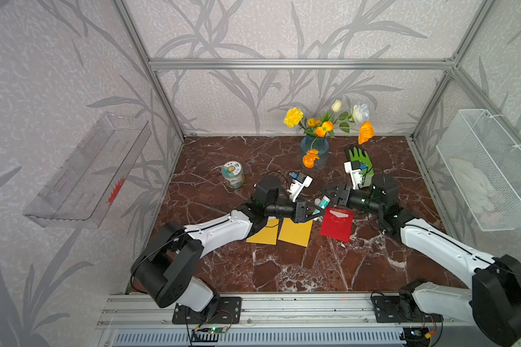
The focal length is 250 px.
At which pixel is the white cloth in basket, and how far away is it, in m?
(473, 184), 0.783 m
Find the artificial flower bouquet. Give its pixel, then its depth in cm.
(359, 119), 83.2 cm
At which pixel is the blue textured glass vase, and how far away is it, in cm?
(320, 144), 101.4 cm
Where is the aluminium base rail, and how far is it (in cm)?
(113, 310), 76.2 cm
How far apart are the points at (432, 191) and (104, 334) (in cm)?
125.9
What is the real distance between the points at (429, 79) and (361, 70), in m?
0.298
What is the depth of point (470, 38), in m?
0.874
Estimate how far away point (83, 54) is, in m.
0.686
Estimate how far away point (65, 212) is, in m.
0.630
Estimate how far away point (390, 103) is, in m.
1.136
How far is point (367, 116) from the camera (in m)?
0.839
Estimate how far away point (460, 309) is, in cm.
50.7
